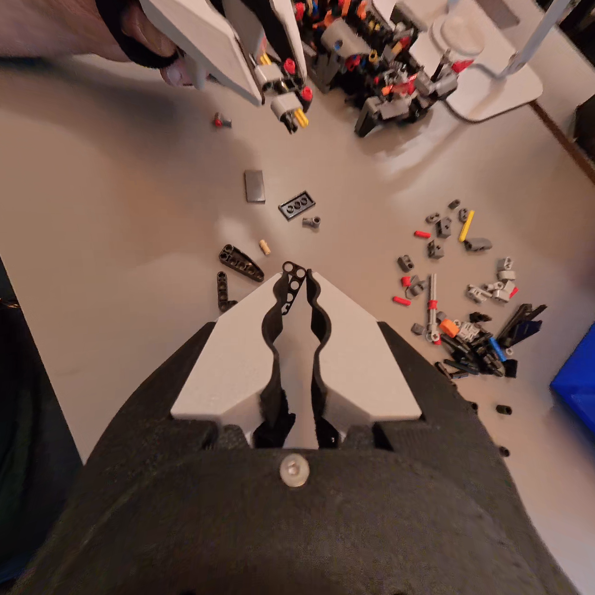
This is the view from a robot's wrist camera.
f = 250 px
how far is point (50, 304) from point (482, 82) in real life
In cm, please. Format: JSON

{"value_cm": 51.5}

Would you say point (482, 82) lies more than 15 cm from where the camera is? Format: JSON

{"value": true}

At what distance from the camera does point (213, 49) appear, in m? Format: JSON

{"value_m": 0.115}

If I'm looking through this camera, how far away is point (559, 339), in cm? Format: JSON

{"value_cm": 24.3}

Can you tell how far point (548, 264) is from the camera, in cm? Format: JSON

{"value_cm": 26.4}

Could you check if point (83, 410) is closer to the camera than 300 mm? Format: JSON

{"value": true}

